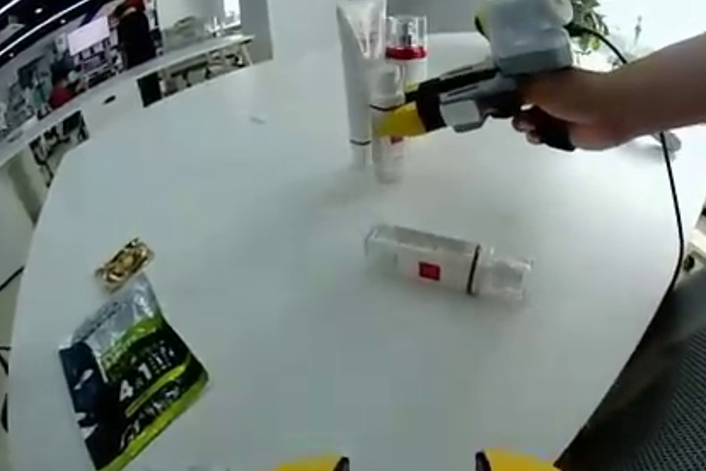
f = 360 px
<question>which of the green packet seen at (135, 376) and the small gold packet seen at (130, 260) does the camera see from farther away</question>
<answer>small gold packet</answer>
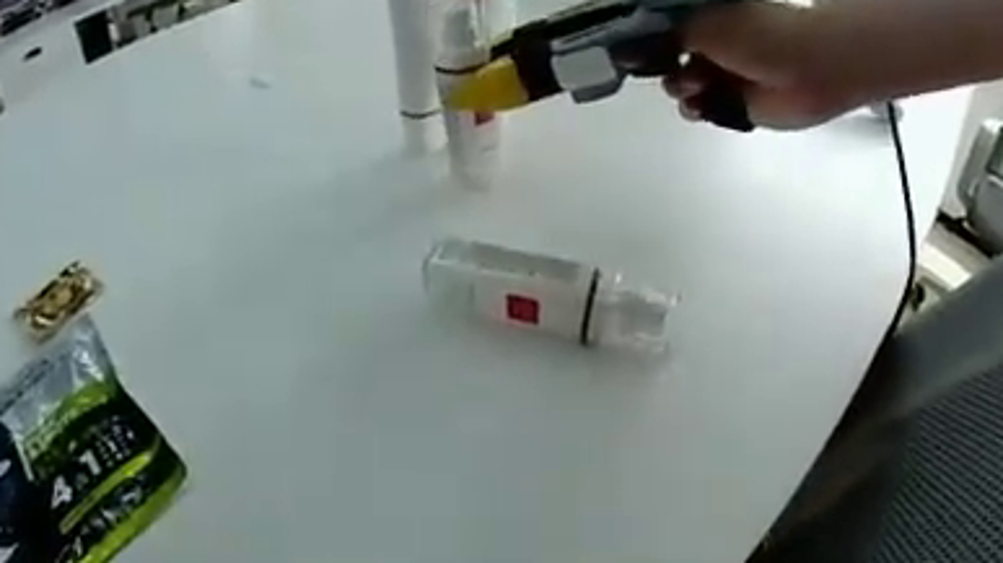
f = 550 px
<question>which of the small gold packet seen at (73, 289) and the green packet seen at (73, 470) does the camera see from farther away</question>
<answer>small gold packet</answer>
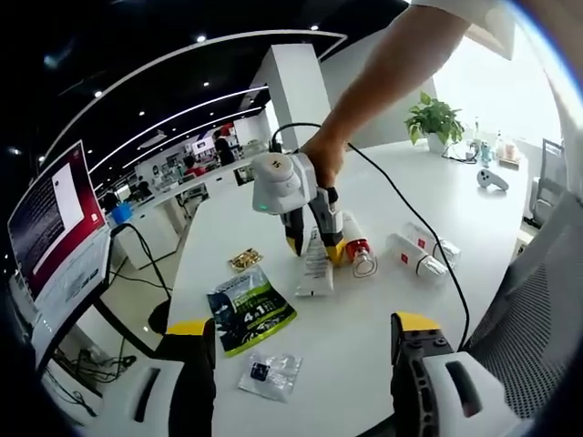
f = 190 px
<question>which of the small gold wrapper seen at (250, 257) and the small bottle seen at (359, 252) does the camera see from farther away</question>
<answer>small gold wrapper</answer>
